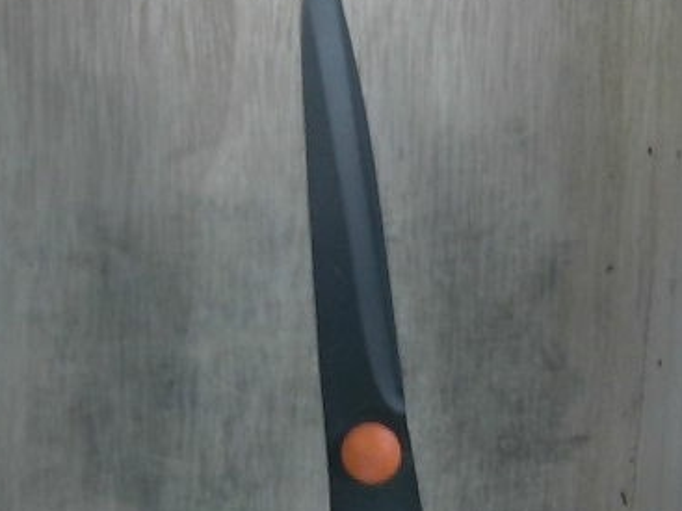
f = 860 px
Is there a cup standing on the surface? No, there is no cup in view.
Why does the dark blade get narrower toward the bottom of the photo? It doesn't; the blade gets narrower toward the top of the photo.
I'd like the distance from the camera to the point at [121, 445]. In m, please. 0.185 m.
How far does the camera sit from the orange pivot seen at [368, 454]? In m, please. 0.141 m.
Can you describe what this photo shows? A dark, closed pair of scissors, or a similar bladed tool, lies on a greyish-brown surface with a wood-like grain. Its narrow end points toward the top of the photo, and a round orange disc sits on it near the bottom. The surface around it has some darker smudges and a few small dark marks on the right.
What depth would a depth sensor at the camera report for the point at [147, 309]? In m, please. 0.183 m.
